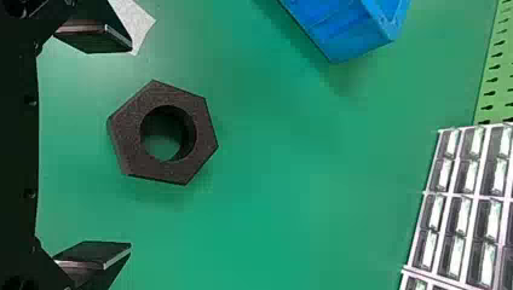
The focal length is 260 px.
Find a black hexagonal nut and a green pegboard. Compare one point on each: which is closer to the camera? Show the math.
Black hexagonal nut: at (162, 99), depth ≈ 22.8 cm
Green pegboard: at (494, 110), depth ≈ 68.6 cm
Depths: 22.8 < 68.6
Closer: black hexagonal nut
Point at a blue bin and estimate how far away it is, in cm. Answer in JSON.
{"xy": [351, 27], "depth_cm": 34.5}
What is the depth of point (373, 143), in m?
0.469
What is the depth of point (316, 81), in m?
0.402
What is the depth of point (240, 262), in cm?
31.3
